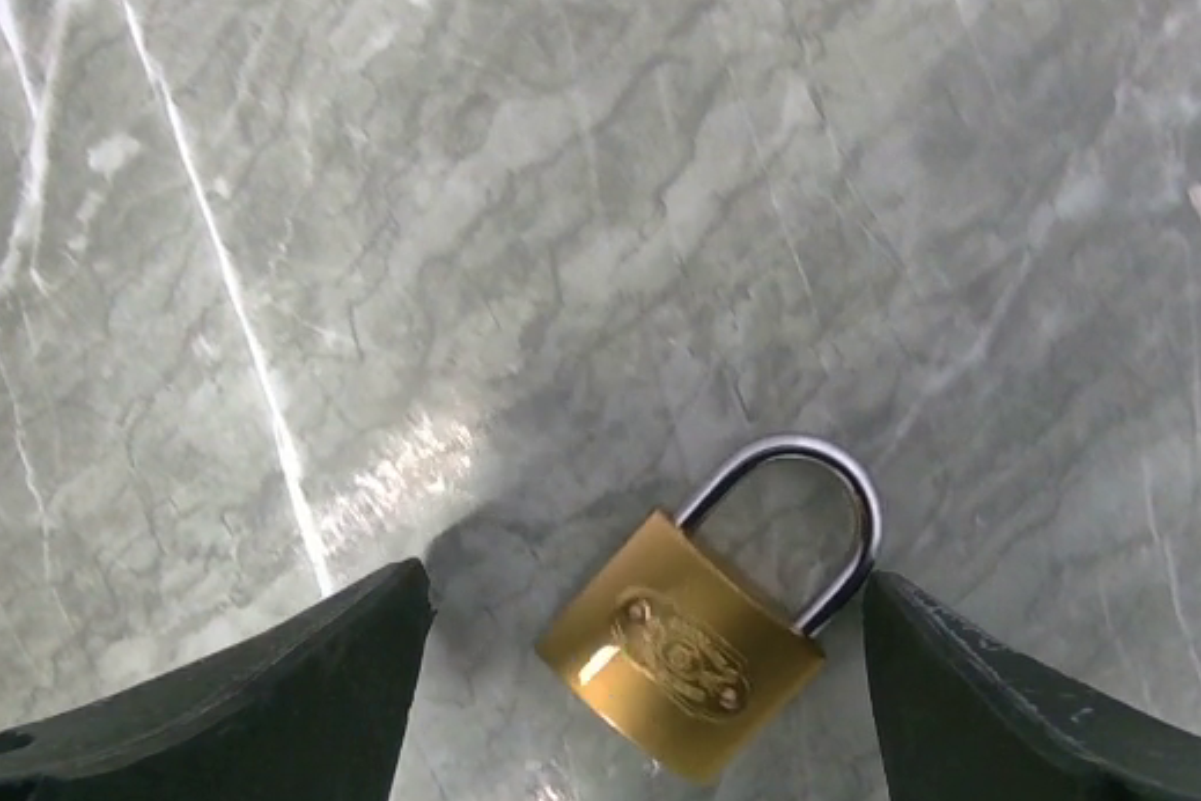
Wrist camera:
The physical width of the brass padlock located at (669, 644) comes out to 3.6 cm.
The brass padlock located at (669, 644) is at a depth of 14.3 cm.
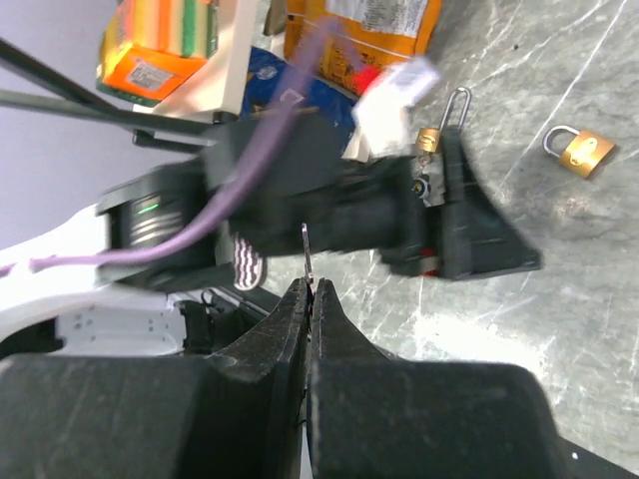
The brass padlock located at (589, 149) is at a depth of 34.9 cm.
